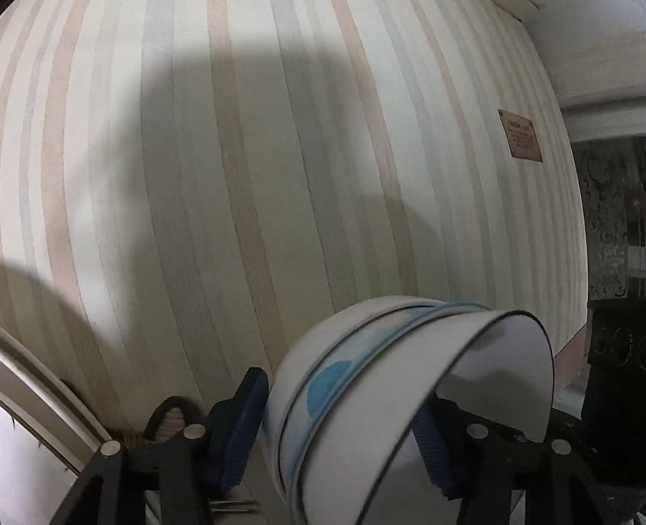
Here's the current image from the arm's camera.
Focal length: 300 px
Prompt: How far into the scene is the surface at (416,98), counting from the camera?
Options: 5 cm | 17 cm | 9 cm
Response: 17 cm

Prompt: What's the distance from my viewpoint to the surface at (488,259)?
Options: 66 cm | 20 cm | 118 cm | 37 cm
Response: 20 cm

Prompt: I'd like the distance from the camera to the surface at (176,481).
Options: 2 cm | 8 cm | 3 cm | 5 cm
Response: 5 cm

Prompt: I'm wondering how far the surface at (308,70) is from the surface at (488,259).
Options: 18 cm | 28 cm | 12 cm
Response: 18 cm

Prompt: Compute the depth of the surface at (362,216) in camera coordinates.
Options: 5 cm | 9 cm | 16 cm
Response: 16 cm

Prompt: Find the depth of the surface at (301,70).
Options: 28 cm | 14 cm | 4 cm | 7 cm
Response: 14 cm

Prompt: what's the real distance the surface at (301,70) to the surface at (176,481)
Options: 18 cm | 10 cm
Response: 18 cm

Prompt: In this picture, how far from the camera is the surface at (282,136)?
Options: 8 cm | 14 cm
Response: 14 cm

